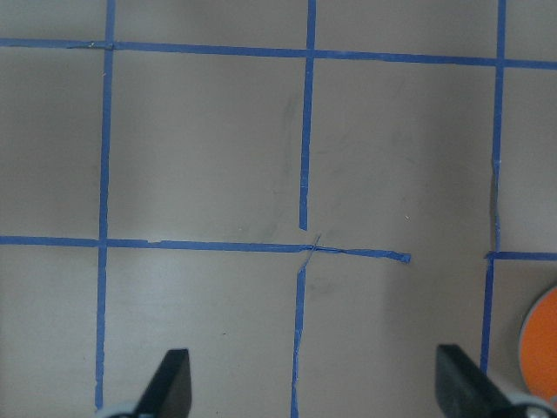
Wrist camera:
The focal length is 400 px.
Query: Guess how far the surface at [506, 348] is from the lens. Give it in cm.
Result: That's 51.2 cm.
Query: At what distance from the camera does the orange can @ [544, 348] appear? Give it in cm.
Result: The camera is 48.7 cm from the orange can @ [544, 348].
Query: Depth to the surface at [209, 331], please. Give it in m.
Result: Close to 0.500 m.
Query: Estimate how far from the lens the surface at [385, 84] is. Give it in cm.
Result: 49.5 cm, roughly.
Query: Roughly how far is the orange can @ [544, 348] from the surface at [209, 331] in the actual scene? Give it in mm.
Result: About 409 mm.
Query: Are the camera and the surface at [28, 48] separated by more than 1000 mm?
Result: No
